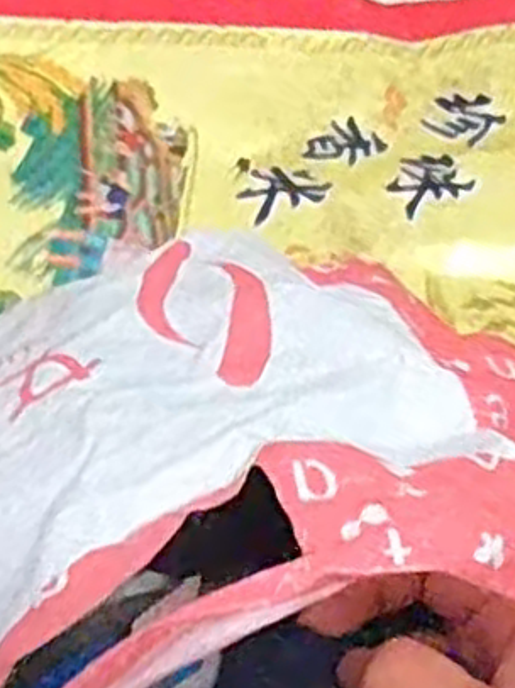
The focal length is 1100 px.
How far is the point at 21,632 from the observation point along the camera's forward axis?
0.192m

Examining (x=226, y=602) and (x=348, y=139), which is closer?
(x=226, y=602)

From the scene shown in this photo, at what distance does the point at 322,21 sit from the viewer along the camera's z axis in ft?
1.842

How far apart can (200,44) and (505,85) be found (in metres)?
0.151

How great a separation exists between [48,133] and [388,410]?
0.340 metres

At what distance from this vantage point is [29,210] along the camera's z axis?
503 mm

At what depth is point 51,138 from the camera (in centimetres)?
52.3

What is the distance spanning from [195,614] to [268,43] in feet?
1.390

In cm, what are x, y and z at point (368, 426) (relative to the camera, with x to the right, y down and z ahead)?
(2.3, 1.7, 22.5)

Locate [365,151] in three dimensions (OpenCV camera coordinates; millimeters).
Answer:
(52, -92, 531)

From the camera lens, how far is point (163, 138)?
528 millimetres

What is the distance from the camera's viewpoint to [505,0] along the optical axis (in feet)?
1.874

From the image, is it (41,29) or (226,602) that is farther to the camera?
(41,29)

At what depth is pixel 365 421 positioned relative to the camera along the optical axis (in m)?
0.226

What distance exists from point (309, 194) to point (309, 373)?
0.285 m

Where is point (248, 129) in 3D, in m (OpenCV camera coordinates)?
(-0.004, -0.102, 0.532)

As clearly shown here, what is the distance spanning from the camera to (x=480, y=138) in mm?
528

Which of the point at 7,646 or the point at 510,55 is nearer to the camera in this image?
the point at 7,646

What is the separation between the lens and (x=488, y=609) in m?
0.281

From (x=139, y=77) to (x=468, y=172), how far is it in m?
0.163

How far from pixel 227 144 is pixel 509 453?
0.336 metres
